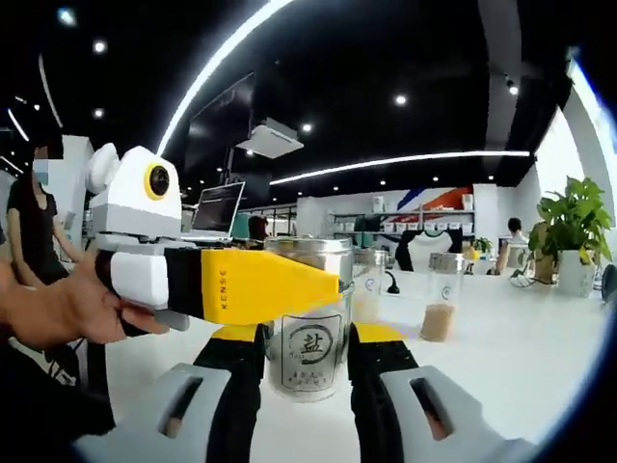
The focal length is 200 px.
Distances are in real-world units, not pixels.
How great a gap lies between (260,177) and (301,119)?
69.61 inches

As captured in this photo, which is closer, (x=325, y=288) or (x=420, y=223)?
(x=325, y=288)

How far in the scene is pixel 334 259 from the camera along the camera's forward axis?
0.078m

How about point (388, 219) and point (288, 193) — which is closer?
point (388, 219)

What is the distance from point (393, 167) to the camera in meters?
4.559

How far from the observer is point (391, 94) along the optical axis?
7.201 ft

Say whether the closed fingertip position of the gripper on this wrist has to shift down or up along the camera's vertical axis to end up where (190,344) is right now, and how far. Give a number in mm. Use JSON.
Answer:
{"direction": "down", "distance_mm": 73}

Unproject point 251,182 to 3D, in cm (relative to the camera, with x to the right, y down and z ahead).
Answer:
(-58.3, -50.6, 204.5)

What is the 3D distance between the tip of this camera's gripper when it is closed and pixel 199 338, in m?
0.173

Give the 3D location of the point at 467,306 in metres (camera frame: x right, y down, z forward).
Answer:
(0.353, 0.166, 0.321)

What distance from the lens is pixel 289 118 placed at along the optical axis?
10.280ft

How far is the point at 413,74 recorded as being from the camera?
171.1cm

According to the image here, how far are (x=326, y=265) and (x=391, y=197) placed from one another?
573.8cm

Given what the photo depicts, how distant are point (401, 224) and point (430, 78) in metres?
3.681

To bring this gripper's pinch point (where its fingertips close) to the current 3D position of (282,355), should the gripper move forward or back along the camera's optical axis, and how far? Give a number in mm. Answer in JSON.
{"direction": "back", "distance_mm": 40}

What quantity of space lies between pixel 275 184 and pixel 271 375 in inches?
232.75

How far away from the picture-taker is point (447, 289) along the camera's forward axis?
204 mm

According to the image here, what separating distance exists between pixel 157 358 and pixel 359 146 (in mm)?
4334

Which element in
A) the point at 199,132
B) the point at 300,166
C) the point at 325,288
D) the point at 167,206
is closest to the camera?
the point at 325,288

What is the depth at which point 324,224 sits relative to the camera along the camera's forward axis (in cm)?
606.2

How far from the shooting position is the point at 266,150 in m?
3.448

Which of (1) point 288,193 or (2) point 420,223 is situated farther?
(1) point 288,193

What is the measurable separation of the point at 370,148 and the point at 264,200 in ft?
9.410

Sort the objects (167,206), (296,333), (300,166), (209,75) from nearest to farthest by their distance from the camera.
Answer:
1. (296,333)
2. (167,206)
3. (209,75)
4. (300,166)

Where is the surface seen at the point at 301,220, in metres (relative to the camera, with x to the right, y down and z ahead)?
(-0.161, -0.315, 6.063)

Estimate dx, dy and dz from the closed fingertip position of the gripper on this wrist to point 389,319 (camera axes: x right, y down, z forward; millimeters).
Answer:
(131, 97, 176)

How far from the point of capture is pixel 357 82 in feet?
6.999
